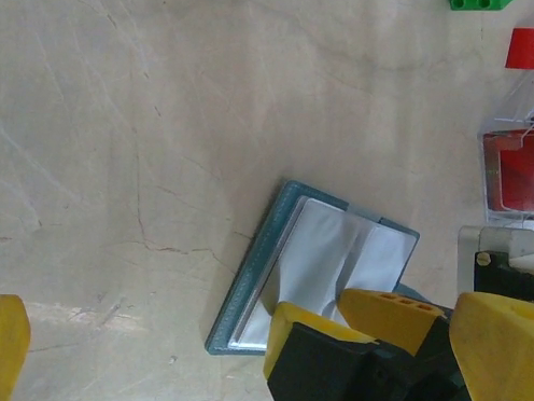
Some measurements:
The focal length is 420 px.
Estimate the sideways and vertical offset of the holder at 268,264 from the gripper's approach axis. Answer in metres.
Right: 0.018 metres; down: 0.080 metres
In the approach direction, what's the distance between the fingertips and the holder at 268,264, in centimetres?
11.2 centimetres
